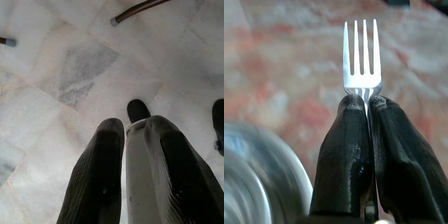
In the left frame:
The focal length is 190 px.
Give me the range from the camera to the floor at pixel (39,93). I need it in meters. 0.688 meters.
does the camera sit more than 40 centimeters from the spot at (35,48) Yes.
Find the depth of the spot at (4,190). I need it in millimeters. 716 millimeters.
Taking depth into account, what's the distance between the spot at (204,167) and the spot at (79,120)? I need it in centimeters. 62.8 centimeters.
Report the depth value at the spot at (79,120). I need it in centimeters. 67.8 centimeters.
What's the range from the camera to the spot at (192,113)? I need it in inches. 25.0 inches.
